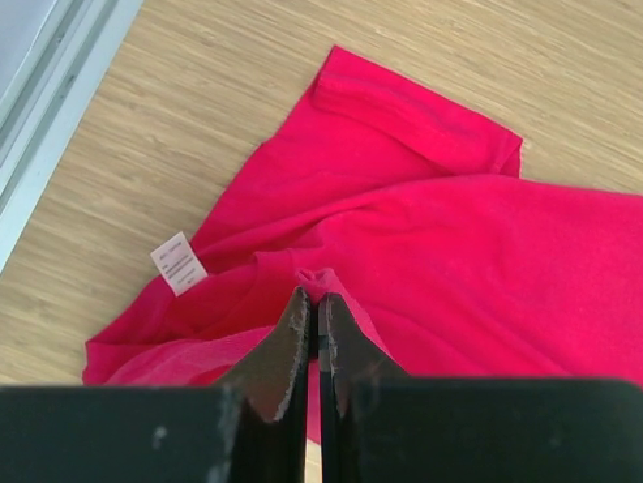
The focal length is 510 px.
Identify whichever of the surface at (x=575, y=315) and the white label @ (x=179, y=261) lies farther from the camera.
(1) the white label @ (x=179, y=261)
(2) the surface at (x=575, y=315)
2
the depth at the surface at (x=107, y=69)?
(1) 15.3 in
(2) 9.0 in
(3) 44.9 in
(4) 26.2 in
1
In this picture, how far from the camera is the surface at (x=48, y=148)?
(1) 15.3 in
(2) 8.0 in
1
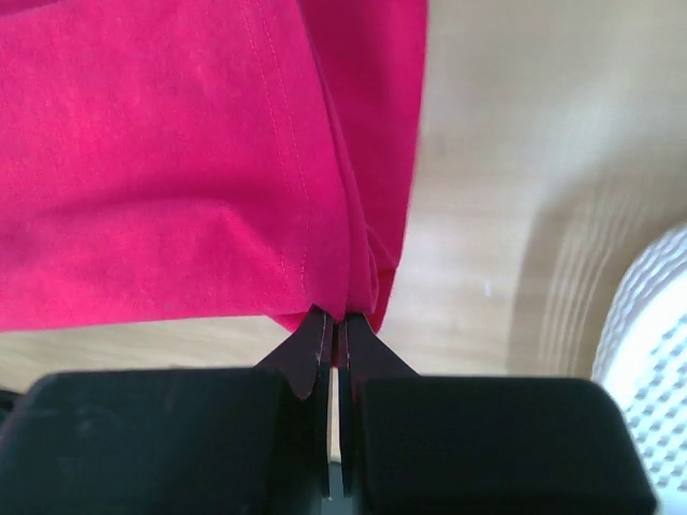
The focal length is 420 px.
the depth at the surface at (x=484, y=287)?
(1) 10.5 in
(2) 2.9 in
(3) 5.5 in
1
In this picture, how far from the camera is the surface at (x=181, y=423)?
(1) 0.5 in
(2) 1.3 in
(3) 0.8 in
2
